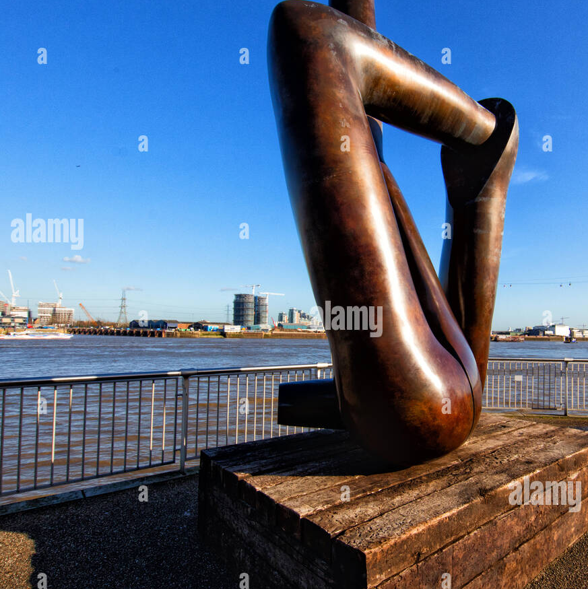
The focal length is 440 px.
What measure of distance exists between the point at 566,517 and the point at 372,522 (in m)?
2.13

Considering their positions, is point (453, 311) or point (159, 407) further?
point (159, 407)

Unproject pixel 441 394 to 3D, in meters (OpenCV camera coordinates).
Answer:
(1.00, 0.67, 2.78)

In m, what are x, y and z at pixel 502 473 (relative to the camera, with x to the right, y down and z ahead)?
(1.47, 1.26, 2.79)

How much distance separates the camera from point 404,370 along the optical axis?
2683mm

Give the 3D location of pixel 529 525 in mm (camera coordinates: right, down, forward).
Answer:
(1639, 1608, 2688)

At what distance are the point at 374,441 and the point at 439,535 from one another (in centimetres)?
79

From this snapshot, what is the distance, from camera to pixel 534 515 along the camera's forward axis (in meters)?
2.74

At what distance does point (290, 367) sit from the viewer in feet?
23.0

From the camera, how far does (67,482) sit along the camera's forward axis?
530cm

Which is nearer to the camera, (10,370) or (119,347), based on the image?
(10,370)

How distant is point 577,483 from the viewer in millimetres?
3247

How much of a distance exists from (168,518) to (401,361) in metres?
2.99

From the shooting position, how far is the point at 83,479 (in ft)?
18.0

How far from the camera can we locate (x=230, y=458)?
3460mm

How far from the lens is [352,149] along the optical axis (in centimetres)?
292

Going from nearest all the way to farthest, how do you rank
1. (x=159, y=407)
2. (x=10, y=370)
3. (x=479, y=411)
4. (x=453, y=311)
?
1. (x=479, y=411)
2. (x=453, y=311)
3. (x=159, y=407)
4. (x=10, y=370)

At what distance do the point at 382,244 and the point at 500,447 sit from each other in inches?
84.7

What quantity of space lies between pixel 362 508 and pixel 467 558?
2.22 feet

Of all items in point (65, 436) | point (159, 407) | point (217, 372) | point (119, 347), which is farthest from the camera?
point (119, 347)

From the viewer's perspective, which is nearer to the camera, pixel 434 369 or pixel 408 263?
pixel 434 369

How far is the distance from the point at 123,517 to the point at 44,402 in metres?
12.9

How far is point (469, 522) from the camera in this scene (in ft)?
7.45
